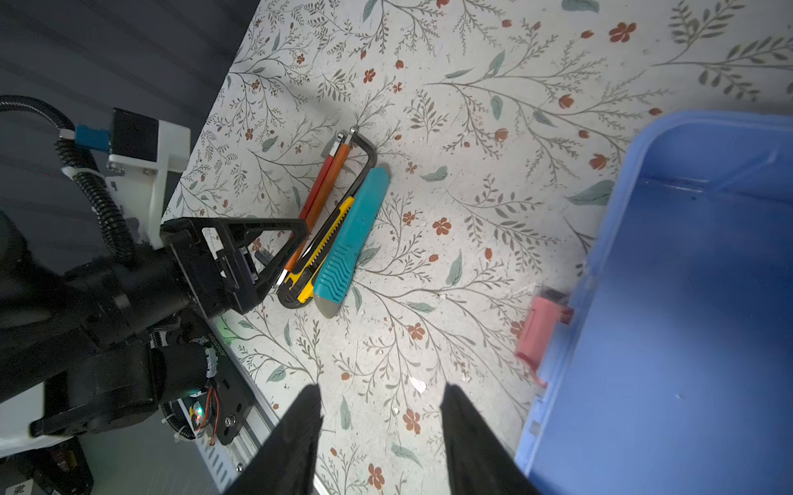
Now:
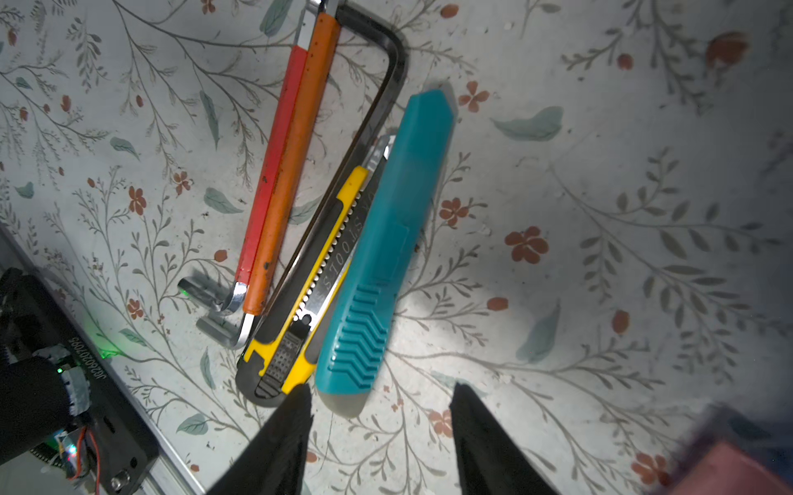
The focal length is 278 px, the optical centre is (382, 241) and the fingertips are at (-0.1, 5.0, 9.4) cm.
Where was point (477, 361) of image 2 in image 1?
[428, 290]
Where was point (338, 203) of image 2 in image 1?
[338, 211]
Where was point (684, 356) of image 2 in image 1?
[519, 264]
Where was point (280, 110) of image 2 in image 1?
[316, 182]
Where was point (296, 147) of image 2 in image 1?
[322, 195]
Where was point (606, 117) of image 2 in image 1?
[464, 166]
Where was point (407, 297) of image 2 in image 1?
[391, 264]
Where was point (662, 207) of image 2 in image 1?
[493, 198]
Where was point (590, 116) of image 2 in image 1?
[457, 167]
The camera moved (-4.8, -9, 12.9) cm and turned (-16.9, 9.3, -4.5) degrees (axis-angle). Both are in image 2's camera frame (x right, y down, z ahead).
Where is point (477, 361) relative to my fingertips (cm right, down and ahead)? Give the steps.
Same point in image 1: (428, 290)
Lens distortion: small
Without the rotation = (428, 290) rotated by (16.9, -9.3, 4.5) degrees = (381, 209)
Parallax in y = 209 − 361 = -152 px
Pixels from centre = 209 − 241 = -32 px
Depth = (focal length × move down − pixels from centre × move ahead) ÷ parallax = (278 × (-9) − (-32) × 12.9) ÷ (-152) = (-2502 − (-412.8)) ÷ (-152) = -2089.2 ÷ (-152) = 13.7 cm
Right of the camera ≈ 4.7 cm
Down from the camera ≈ 5.6 cm
From the fingertips = (right, down, depth) − fingertips = (4.7, 5.6, 13.7) − (-0.1, 5.0, 9.4) = (4.8, 0.6, 4.3) cm
If I closed now, would that point be between the fingertips? no
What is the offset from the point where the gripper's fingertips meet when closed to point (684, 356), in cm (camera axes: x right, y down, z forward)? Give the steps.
Same point in image 1: (519, 264)
Lens distortion: small
Without the rotation = (519, 264) rotated by (16.9, -9.3, 4.5) degrees = (469, 191)
Parallax in x = 469 − 684 = -215 px
Pixels from centre = 469 − 382 = 87 px
Depth = (focal length × move right − pixels from centre × move ahead) ÷ parallax = (278 × (-4.8) − 87 × 12.9) ÷ (-215) = (-1334.4 − 1122.3) ÷ (-215) = -2456.7 ÷ (-215) = 11.4 cm
Right of the camera ≈ 12.4 cm
Down from the camera ≈ 4.4 cm
From the fingertips = (right, down, depth) − fingertips = (12.4, 4.4, 11.4) − (-0.1, 5.0, 9.4) = (12.5, -0.6, 2.0) cm
If I closed now, would that point be between the fingertips? no
